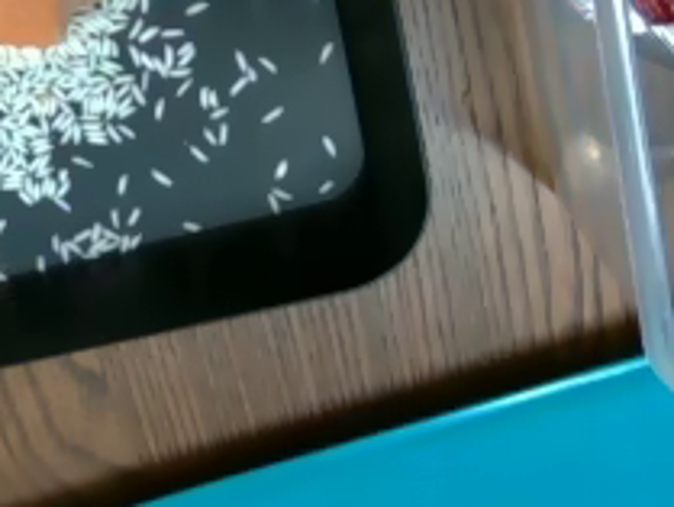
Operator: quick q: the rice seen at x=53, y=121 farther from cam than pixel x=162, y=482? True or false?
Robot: false
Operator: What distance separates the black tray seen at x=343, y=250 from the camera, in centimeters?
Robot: 30.3
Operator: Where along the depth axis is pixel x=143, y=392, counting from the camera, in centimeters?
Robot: 33.6
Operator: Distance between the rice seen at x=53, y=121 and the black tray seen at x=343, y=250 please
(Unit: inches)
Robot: 3.6
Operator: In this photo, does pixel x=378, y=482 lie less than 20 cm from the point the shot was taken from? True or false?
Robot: false
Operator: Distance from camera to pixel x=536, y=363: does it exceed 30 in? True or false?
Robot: false
